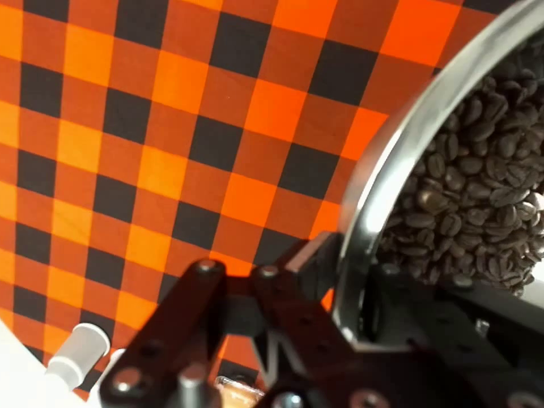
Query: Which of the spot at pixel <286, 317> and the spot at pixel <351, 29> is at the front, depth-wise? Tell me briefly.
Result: The spot at pixel <286, 317> is nearer.
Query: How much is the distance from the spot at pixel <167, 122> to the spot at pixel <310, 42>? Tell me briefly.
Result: They're about 13.7 centimetres apart.
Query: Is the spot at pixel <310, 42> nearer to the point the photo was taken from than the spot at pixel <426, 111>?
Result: No.
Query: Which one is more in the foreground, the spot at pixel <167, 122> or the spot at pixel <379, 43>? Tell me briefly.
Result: The spot at pixel <379, 43> is closer to the camera.
